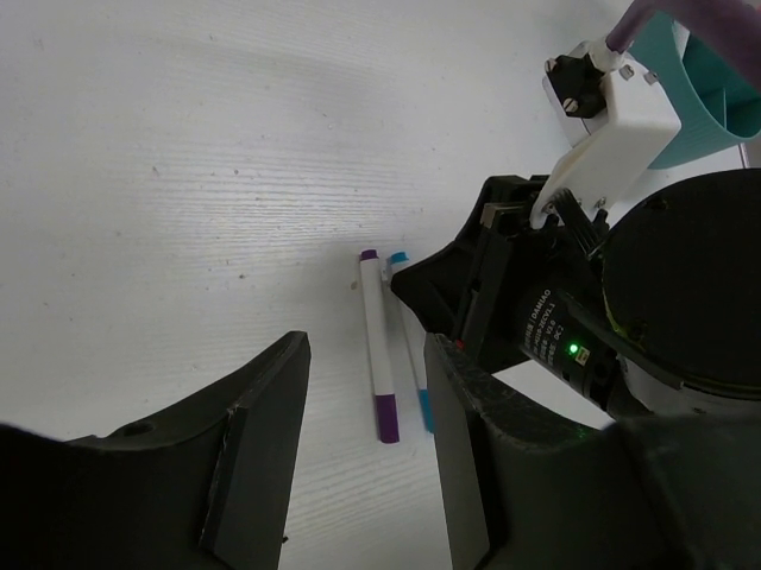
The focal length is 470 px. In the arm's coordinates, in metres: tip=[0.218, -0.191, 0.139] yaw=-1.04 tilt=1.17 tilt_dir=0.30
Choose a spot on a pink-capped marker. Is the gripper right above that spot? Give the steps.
Pink-capped marker: at (382, 373)
Where the gripper would land: (264, 365)
Offset right in the picture ≈ 0.075 m
Offset up in the picture ≈ -0.003 m
Picture right, in the arm's axes = (cos(yaw), sin(yaw)) = (cos(-1.04), sin(-1.04)) = (0.506, -0.862)
Picture up, in the arm's axes = (-sin(yaw), cos(yaw)) = (0.862, 0.506)
Move = offset right · picture right + offset up · picture up = 0.075 · (0.506, -0.862) + (-0.003) · (0.862, 0.506) = (0.035, -0.066) m
Target = tip + move = (0.218, -0.191) + (0.035, -0.066) = (0.253, -0.257) m
Length of the move = √(0.035² + (-0.066)²) = 0.075 m
Lined up (within 0.02 m)? 0.075 ≥ 0.02, so no
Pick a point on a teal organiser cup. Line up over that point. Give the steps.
Teal organiser cup: at (717, 106)
Where the gripper would land: (264, 365)
Offset right in the picture ≈ 0.341 m
Offset up in the picture ≈ 0.218 m
Picture right, in the arm's axes = (cos(yaw), sin(yaw)) = (cos(-1.04), sin(-1.04)) = (0.506, -0.862)
Picture up, in the arm's axes = (-sin(yaw), cos(yaw)) = (0.862, 0.506)
Move = offset right · picture right + offset up · picture up = 0.341 · (0.506, -0.862) + 0.218 · (0.862, 0.506) = (0.360, -0.184) m
Target = tip + move = (0.218, -0.191) + (0.360, -0.184) = (0.578, -0.375) m
Length of the move = √(0.360² + (-0.184)²) = 0.404 m
Lined up to begin with (within 0.02 m)? 0.404 ≥ 0.02, so no
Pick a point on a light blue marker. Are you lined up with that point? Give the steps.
Light blue marker: at (397, 261)
Where the gripper would land: (264, 365)
Offset right in the picture ≈ 0.085 m
Offset up in the picture ≈ 0.072 m
Picture right, in the arm's axes = (cos(yaw), sin(yaw)) = (cos(-1.04), sin(-1.04)) = (0.506, -0.862)
Picture up, in the arm's axes = (-sin(yaw), cos(yaw)) = (0.862, 0.506)
Move = offset right · picture right + offset up · picture up = 0.085 · (0.506, -0.862) + 0.072 · (0.862, 0.506) = (0.105, -0.037) m
Target = tip + move = (0.218, -0.191) + (0.105, -0.037) = (0.323, -0.228) m
Length of the move = √(0.105² + (-0.037)²) = 0.111 m
Lined up (within 0.02 m)? 0.111 ≥ 0.02, so no
